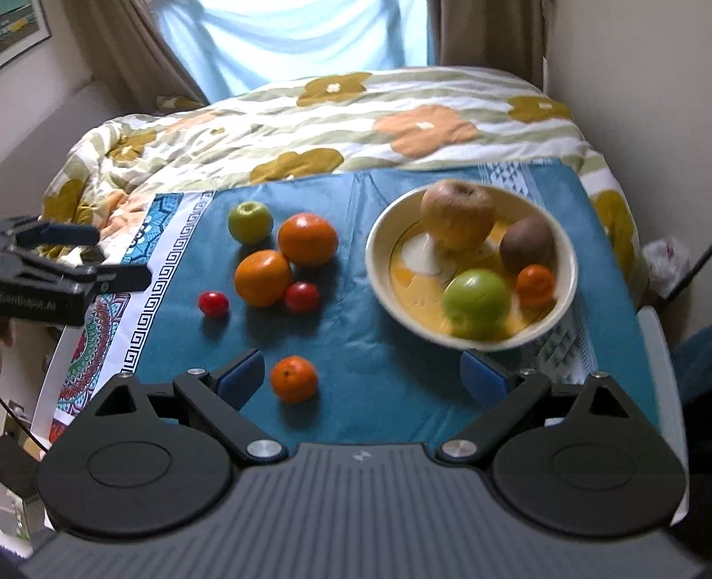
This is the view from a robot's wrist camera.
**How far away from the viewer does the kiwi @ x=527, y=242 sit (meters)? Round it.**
0.28m

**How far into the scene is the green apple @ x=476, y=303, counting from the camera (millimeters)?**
235mm

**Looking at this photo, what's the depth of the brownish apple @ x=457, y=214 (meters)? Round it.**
0.28m

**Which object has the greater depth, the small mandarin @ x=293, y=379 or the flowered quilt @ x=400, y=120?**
The flowered quilt

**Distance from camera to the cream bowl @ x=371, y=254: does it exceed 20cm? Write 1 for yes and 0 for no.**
1

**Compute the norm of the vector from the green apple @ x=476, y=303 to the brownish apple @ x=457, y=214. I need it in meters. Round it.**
0.09m

